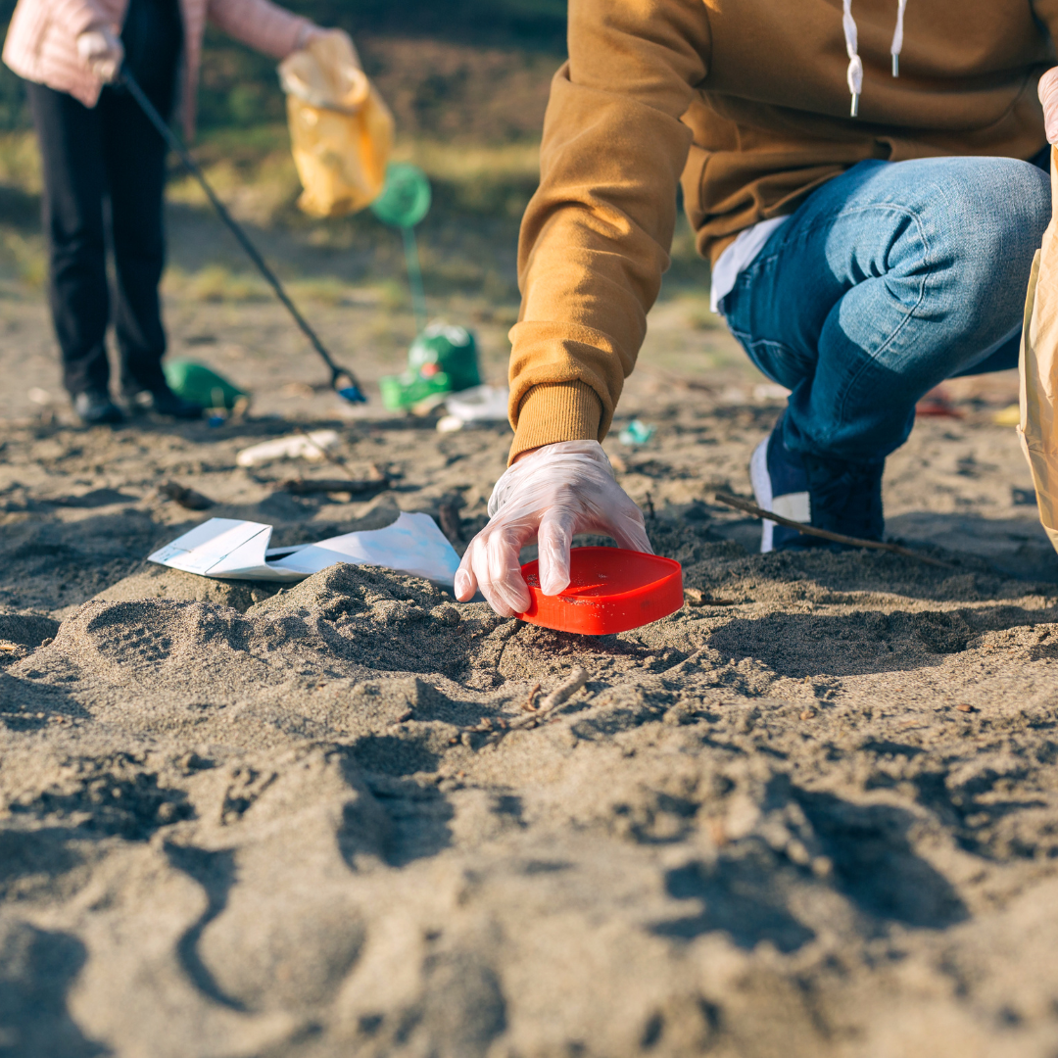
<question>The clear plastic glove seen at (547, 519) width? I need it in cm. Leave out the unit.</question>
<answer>10.4</answer>
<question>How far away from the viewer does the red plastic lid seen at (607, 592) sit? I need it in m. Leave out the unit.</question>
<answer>1.191</answer>
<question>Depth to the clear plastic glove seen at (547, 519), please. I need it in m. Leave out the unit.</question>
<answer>1.175</answer>
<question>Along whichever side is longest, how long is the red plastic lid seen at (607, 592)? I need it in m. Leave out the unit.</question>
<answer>0.133</answer>
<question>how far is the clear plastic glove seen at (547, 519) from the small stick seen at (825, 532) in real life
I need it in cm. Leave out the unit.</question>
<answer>32.6</answer>
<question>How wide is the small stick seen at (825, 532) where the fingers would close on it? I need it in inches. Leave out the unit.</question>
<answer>0.3</answer>
